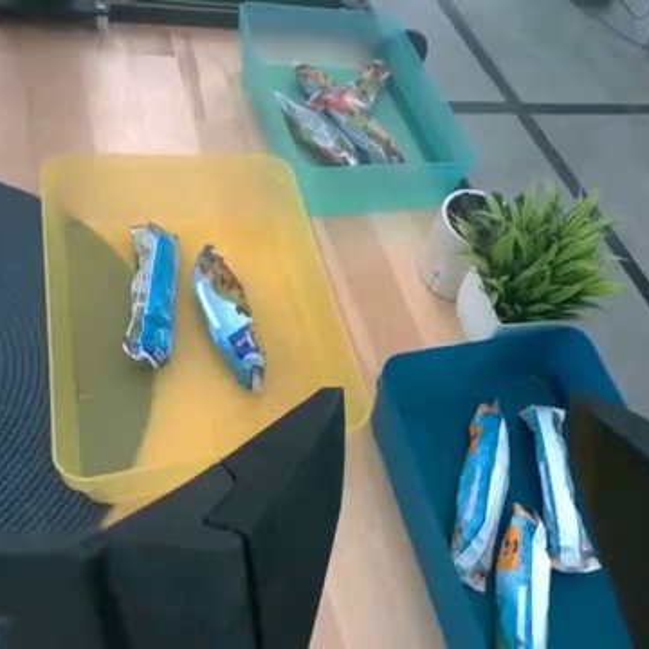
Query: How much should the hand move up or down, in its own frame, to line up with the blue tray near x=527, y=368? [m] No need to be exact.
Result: 0.16 down
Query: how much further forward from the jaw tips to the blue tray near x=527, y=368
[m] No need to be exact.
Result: 0.36
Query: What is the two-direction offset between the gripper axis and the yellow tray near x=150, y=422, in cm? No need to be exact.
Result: 19 to the left / 15 down
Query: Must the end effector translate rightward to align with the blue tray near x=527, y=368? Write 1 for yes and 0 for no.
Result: 1
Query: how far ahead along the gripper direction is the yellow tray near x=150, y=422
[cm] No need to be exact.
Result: 26
